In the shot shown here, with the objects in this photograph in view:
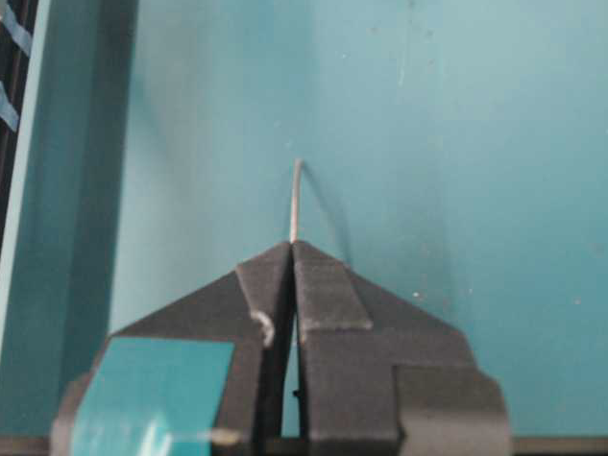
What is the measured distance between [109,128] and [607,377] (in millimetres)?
178

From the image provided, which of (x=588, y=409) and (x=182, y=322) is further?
(x=588, y=409)

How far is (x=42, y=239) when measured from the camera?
204 millimetres

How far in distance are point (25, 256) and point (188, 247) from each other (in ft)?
0.174

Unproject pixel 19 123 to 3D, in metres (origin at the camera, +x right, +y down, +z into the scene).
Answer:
(-0.091, -0.034, 0.200)

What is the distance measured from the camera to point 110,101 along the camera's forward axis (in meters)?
0.220

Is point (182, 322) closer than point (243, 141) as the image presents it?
Yes

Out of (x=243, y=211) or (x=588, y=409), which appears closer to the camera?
(x=588, y=409)

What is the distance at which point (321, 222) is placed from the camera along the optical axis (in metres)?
0.202

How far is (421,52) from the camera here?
0.220 metres

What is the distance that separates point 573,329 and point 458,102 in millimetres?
83

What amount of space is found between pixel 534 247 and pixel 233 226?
0.313 ft

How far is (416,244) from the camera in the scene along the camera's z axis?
19.9 cm

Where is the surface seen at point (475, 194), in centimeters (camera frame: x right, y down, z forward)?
(5.6, -1.1, 20.3)

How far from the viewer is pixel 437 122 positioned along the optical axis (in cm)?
21.1

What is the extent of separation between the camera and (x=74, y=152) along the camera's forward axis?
0.701 ft

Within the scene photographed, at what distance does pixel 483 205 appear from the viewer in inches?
7.92

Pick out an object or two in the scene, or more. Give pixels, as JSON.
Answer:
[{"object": "wire", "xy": [296, 199]}]
